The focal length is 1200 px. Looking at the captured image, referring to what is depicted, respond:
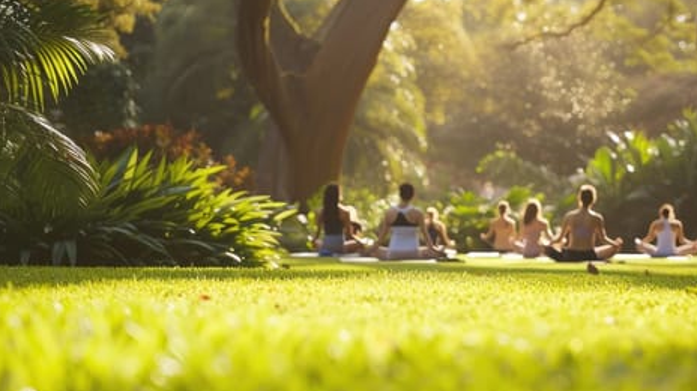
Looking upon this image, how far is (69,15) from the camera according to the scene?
11.2m

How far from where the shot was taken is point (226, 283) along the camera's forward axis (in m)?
9.04

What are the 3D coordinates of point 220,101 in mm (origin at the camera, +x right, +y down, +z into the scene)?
(-3936, -2879, 36942)

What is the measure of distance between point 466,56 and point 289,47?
53.7 feet

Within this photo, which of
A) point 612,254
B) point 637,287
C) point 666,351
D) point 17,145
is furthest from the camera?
point 612,254

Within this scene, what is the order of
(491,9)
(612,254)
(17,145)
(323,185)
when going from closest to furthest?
(17,145) → (612,254) → (323,185) → (491,9)

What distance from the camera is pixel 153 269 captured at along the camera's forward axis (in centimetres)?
1113

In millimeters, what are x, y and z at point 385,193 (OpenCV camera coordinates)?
(1151, -70, 37423)

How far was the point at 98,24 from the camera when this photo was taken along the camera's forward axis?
463 inches

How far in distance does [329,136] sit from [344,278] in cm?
1250

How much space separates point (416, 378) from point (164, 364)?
729mm

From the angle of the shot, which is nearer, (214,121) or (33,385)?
(33,385)

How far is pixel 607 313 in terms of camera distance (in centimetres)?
632

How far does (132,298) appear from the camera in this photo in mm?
7106

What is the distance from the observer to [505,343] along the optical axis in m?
4.34

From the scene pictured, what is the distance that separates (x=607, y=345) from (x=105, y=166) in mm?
11077

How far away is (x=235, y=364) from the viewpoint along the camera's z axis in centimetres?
351

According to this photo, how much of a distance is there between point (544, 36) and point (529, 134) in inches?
958

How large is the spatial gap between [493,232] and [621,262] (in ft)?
12.2

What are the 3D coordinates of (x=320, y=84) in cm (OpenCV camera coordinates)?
(-51, -203, 2207)

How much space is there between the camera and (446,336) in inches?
180

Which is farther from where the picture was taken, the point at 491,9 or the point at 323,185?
the point at 491,9

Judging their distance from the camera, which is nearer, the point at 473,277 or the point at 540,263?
the point at 473,277
